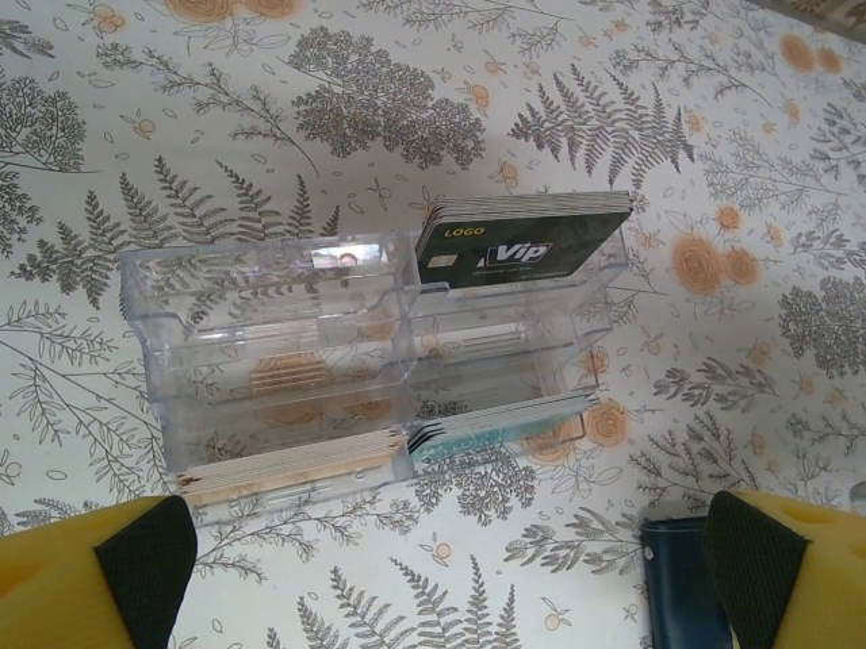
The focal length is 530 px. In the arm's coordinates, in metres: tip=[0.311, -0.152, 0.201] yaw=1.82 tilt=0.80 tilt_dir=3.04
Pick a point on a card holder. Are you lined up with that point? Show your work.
Card holder: pixel (684, 588)
Going straight down, the gripper lands at: (321, 493)
Error right in the picture ≈ 0.203 m
Error up in the picture ≈ -0.056 m
Picture right, in the arm's axes = (cos(yaw), sin(yaw)) = (cos(1.82), sin(1.82)) = (-0.247, 0.969)
Picture up, in the arm's axes = (-sin(yaw), cos(yaw)) = (-0.969, -0.247)
Move = error right × picture right + error up × picture up = 0.203 × (-0.247, 0.969) + (-0.056) × (-0.969, -0.247) = (0.004, 0.211) m
Target = tip + move = (0.311, -0.152) + (0.004, 0.211) = (0.315, 0.059) m
Distance to move = √(0.004² + 0.211²) = 0.211 m
Lined up (within 0.02 m)? 0.211 ≥ 0.02, so no
